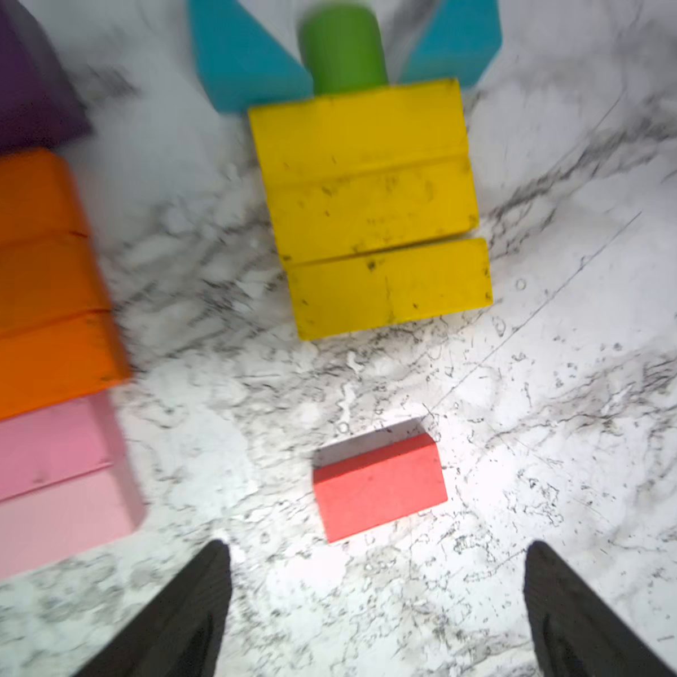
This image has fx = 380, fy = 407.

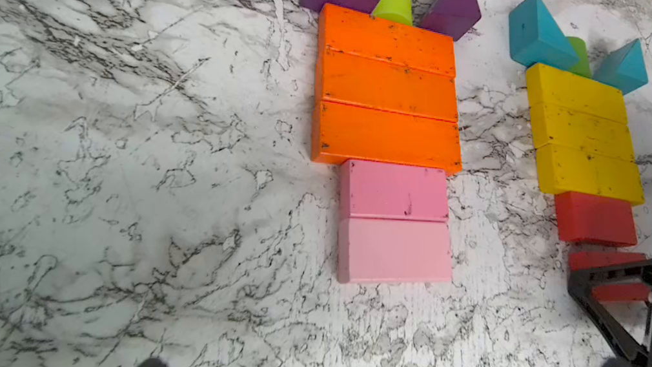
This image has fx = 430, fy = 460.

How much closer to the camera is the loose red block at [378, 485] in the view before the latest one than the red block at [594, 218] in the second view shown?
11.5 cm

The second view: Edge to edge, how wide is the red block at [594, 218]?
roughly 3.1 cm

